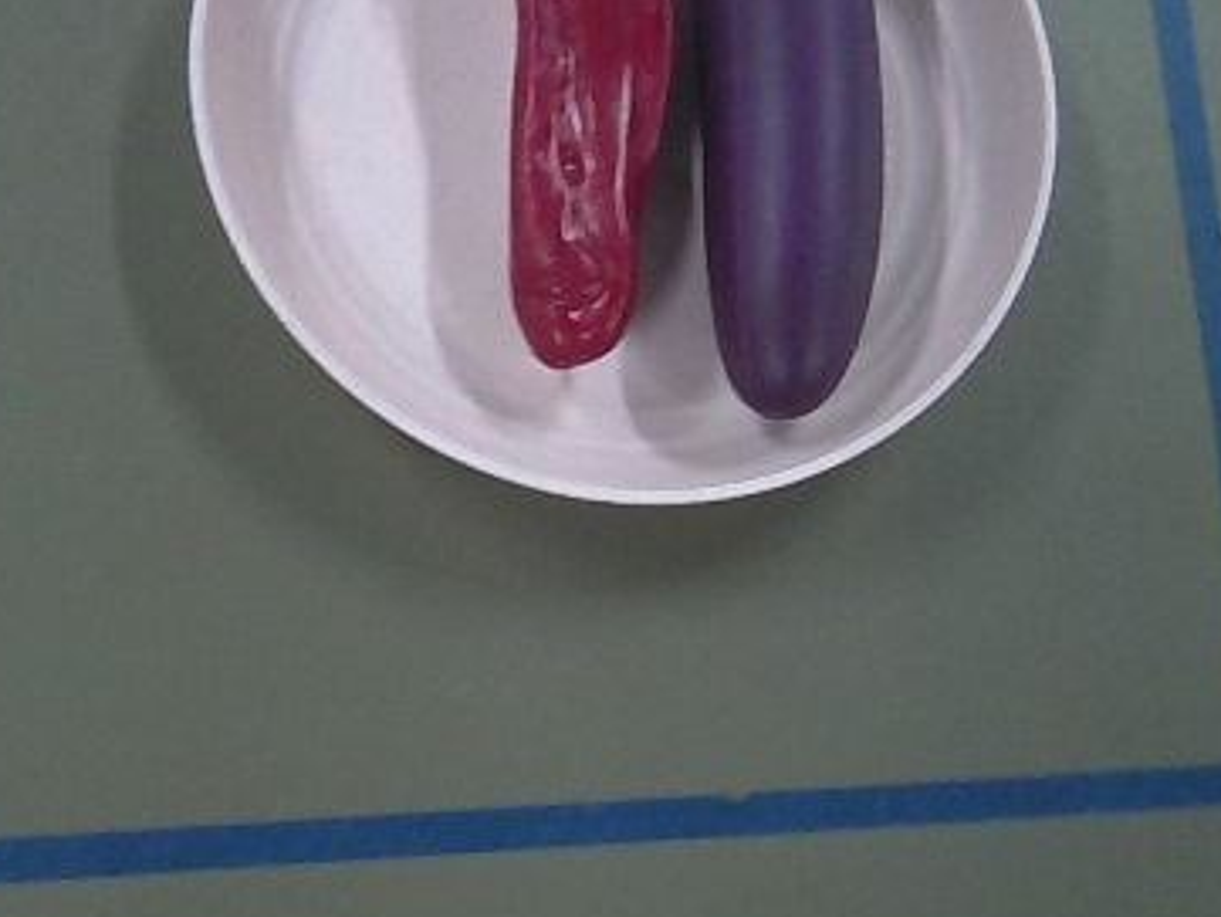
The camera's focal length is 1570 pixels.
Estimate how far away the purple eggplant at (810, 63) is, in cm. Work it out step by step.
Actual span ≈ 3.9 cm
Edges: (702, 73), (877, 58)
Span in pixels = √((877 − 702)² + (73 − 58)²) = 176 px
Depth = focal length × actual span / span in pixels = 1570 × 3.9 / 176 = 34.8 cm
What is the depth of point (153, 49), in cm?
37.7
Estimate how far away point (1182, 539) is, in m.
0.383
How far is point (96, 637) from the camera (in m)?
0.353
